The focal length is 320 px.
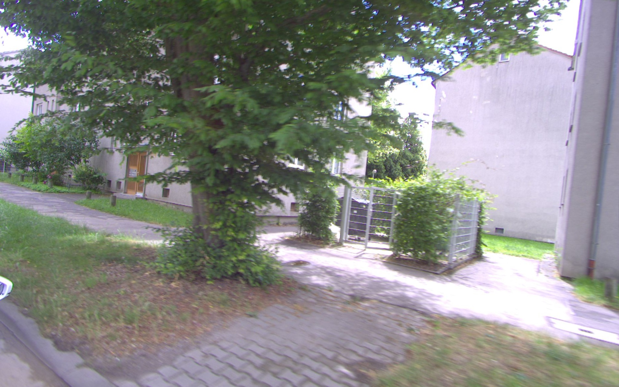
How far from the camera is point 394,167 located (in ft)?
190

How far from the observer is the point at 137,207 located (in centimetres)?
1182

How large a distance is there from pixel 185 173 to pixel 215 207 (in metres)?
0.58

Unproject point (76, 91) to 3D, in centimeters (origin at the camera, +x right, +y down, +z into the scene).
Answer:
(-324, -148, 440)

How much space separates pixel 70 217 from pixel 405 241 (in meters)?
9.17

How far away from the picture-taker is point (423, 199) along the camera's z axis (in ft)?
24.2

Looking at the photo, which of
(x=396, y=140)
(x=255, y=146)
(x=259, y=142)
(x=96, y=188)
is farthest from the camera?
(x=96, y=188)

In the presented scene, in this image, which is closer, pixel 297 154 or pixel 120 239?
pixel 297 154

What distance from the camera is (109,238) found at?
621 centimetres

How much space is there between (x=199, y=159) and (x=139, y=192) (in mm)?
13033

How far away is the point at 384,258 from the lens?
25.6 ft

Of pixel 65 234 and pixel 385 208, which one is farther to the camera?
pixel 385 208

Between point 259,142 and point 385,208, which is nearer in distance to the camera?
point 259,142

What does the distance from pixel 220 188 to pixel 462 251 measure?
7286mm

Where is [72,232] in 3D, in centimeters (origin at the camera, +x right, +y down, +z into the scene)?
(-467, 56, 624)

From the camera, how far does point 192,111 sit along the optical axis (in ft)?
11.6

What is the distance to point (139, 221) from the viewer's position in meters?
9.67

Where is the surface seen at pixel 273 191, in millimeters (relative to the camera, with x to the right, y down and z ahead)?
(-525, -150, 4485)

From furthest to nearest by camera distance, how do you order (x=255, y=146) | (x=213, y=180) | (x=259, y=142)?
(x=213, y=180) > (x=259, y=142) > (x=255, y=146)

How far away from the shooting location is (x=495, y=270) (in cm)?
832

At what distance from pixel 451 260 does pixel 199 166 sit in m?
6.59

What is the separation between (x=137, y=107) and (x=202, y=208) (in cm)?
158

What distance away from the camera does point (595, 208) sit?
7.90m
